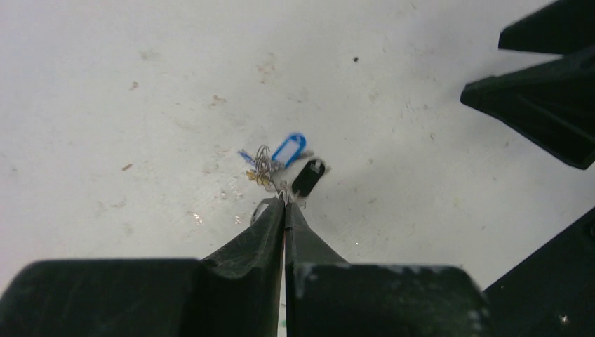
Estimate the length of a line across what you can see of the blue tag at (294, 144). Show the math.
Actual span ≈ 4.1 cm
Edges: (280, 162), (303, 135)
Span in the image = √((303 - 280)² + (162 - 135)²) = 35 px
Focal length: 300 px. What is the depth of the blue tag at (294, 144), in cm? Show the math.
Distance from the camera = focal length · actual span / span in the image = 300 · 4.1 / 35 = 35.1 cm
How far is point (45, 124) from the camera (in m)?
0.339
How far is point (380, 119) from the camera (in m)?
0.349
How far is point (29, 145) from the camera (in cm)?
33.7
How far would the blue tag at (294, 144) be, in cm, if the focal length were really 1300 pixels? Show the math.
Distance from the camera = focal length · actual span / span in the image = 1300 · 4.1 / 35 = 152.3 cm
